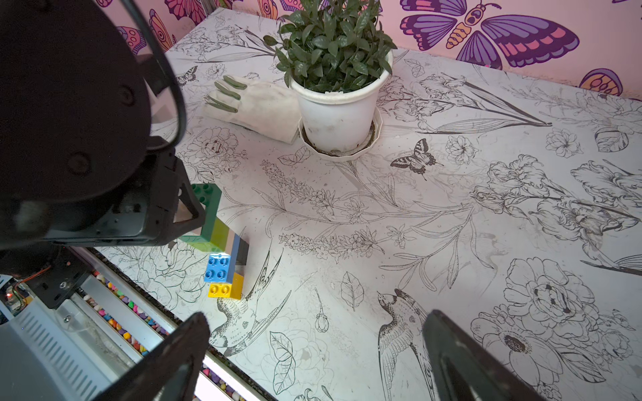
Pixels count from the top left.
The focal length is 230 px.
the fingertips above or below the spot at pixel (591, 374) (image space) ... Above.
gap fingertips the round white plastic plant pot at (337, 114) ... 30.5 cm.
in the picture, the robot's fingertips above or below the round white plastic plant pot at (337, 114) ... Below.
